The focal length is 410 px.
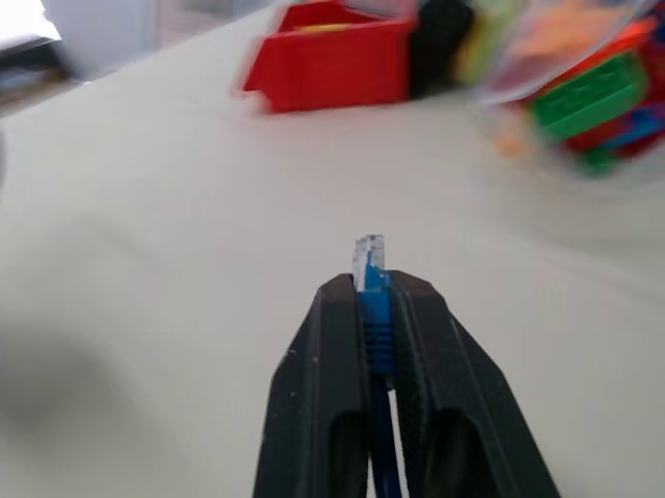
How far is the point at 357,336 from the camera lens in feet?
0.227

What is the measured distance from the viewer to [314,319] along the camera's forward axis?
75 millimetres

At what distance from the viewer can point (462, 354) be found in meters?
0.066

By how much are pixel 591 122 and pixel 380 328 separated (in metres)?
0.238

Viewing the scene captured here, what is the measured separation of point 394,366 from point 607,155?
27.9cm

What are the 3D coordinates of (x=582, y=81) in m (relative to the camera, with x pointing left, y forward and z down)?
(-0.146, 0.232, -0.096)

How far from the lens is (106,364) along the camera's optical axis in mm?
224

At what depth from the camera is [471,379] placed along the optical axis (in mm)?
63

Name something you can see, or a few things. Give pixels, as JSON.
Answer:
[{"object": "clear plug", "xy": [369, 250]}]

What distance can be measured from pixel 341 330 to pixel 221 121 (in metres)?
0.412

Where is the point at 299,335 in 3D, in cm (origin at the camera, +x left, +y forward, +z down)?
(0.5, 7.3, 1.6)

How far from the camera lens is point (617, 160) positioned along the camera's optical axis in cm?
27.8

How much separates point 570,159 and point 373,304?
269mm

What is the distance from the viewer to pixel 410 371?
67mm

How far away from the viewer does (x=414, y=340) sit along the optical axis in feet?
0.224
